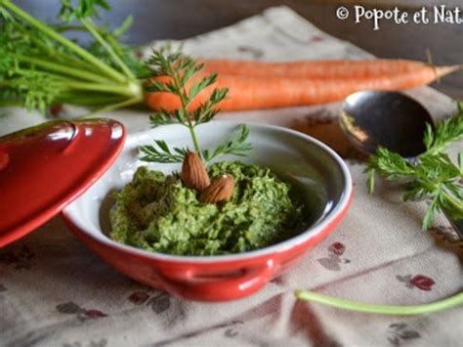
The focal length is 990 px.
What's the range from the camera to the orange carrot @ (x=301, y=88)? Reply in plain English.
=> Depth: 0.653 m.
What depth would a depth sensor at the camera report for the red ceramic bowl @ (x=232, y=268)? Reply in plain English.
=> 0.410 m.
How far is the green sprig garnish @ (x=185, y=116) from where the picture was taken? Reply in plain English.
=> I'd say 0.514 m.
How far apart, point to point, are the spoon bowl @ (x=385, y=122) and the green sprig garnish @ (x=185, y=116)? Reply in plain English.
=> About 0.137 m.
